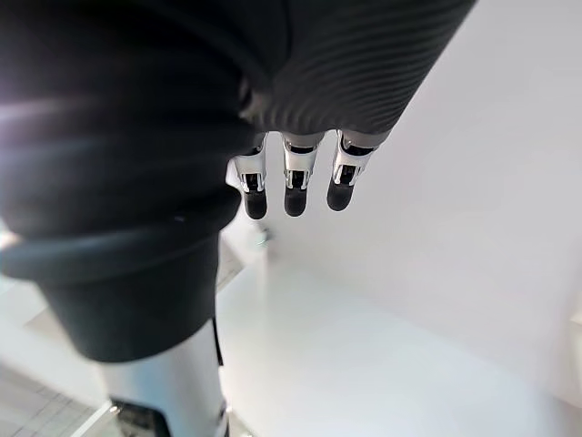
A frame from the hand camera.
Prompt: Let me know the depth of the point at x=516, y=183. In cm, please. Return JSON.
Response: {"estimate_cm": 60.5}

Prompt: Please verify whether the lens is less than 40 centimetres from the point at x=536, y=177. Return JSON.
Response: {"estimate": false}

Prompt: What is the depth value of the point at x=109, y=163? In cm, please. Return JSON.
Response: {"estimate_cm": 4.4}

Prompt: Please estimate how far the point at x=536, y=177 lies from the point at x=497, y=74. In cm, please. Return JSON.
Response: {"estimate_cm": 23.7}

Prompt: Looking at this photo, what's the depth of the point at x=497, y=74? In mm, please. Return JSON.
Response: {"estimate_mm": 518}

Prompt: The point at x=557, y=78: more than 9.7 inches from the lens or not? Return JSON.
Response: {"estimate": true}

